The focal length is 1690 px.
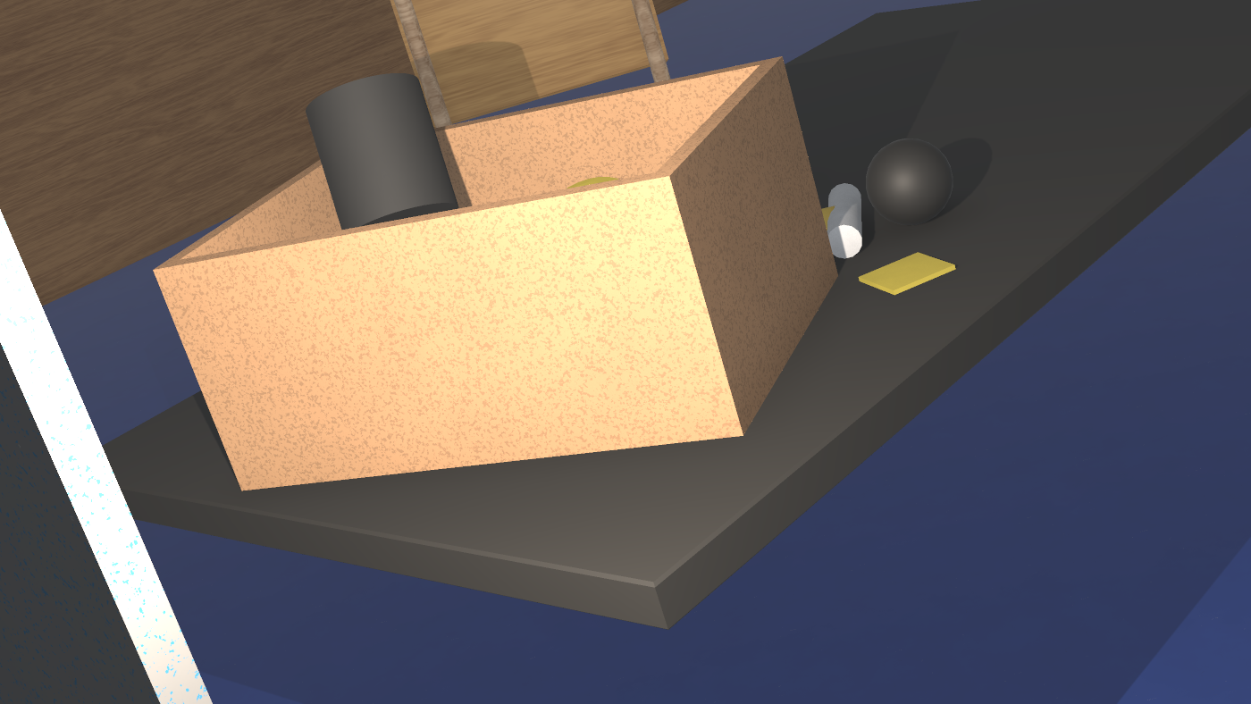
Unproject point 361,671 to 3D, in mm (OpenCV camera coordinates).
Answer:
(-351, 425, 2243)

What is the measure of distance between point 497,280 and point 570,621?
1227 millimetres

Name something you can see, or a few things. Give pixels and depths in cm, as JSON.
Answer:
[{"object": "tile", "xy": [906, 273], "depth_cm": 120.6}]

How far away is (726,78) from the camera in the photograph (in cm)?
120.4

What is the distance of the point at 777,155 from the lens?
1161mm

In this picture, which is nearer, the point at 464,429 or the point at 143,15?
the point at 464,429

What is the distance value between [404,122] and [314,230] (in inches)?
5.50

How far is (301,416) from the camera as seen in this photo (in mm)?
1144

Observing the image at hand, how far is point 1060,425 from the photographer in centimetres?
232.9

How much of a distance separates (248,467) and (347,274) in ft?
0.602

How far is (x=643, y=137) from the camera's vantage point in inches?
49.03

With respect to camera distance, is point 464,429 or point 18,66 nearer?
point 464,429

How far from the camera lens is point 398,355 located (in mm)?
1096

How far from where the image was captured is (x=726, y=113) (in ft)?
3.547

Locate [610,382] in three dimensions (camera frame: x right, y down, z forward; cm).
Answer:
(-0.9, 1.9, 105.0)

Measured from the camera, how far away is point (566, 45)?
9.330 ft

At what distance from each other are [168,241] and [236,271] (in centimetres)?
414.0

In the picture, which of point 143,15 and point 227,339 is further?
point 143,15
